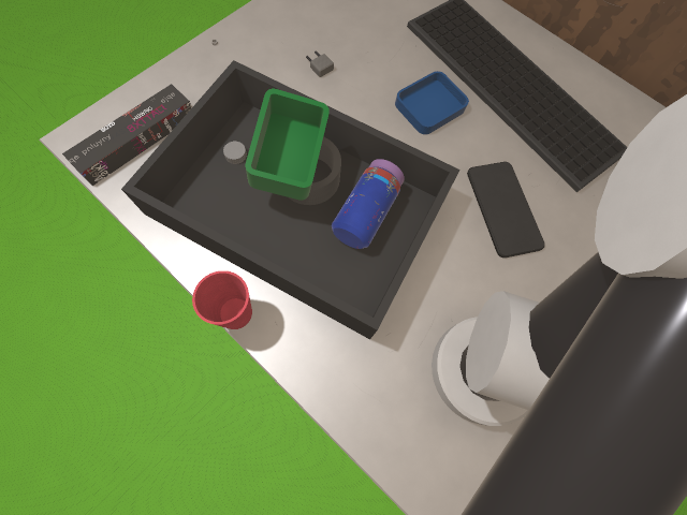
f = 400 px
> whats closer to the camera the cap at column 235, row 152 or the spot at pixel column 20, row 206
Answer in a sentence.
The cap at column 235, row 152 is in front.
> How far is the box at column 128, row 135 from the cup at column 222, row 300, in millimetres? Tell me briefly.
approx 294 millimetres
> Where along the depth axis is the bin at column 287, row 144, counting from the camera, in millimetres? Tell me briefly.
Somewhere near 570 millimetres.
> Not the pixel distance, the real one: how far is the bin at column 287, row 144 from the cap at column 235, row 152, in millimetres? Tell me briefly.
Close to 102 millimetres.
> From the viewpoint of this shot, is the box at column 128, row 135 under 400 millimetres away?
No.
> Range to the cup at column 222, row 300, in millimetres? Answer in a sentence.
It's roughly 543 millimetres from the lens.
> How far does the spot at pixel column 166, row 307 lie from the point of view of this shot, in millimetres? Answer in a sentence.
Its depth is about 1431 millimetres.
